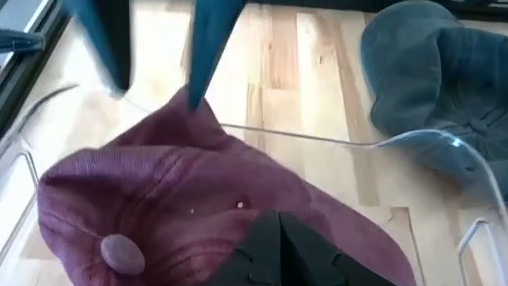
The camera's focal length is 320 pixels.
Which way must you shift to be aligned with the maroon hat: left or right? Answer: left
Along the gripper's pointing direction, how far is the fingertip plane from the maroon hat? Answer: ~2.1 centimetres
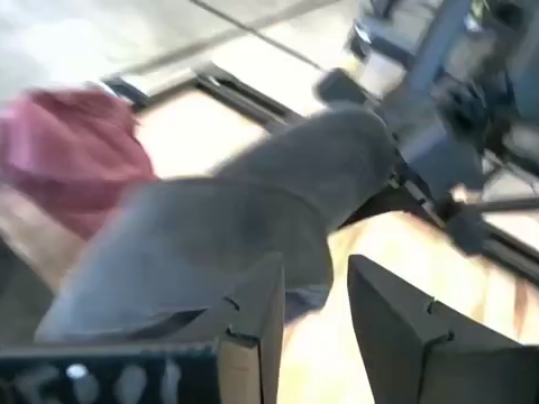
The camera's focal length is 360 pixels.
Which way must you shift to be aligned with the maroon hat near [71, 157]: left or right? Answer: left
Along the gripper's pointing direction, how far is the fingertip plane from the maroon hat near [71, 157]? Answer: ~26.1 centimetres
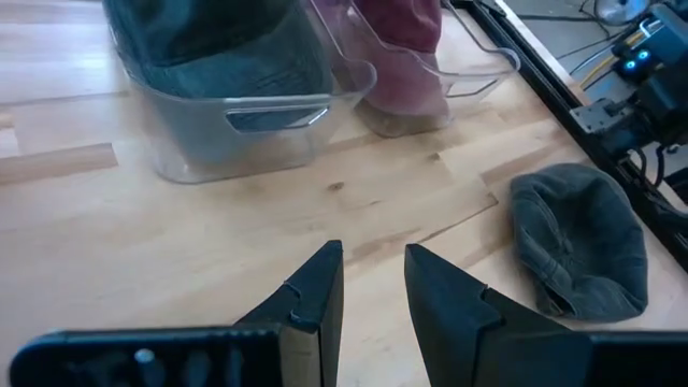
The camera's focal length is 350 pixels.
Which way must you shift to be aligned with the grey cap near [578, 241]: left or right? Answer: right
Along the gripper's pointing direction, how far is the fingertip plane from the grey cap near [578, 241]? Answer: ~29.3 centimetres
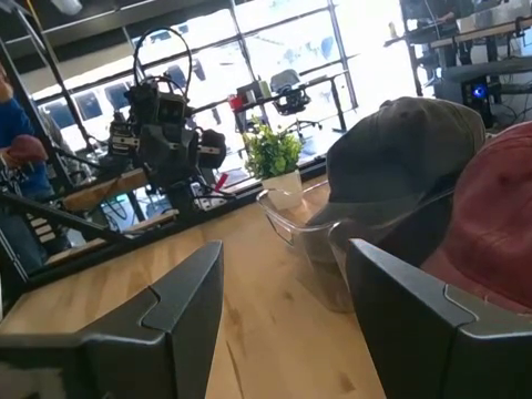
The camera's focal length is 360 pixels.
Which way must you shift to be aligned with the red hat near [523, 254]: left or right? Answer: right
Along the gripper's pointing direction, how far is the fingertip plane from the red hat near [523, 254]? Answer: ~11.9 centimetres
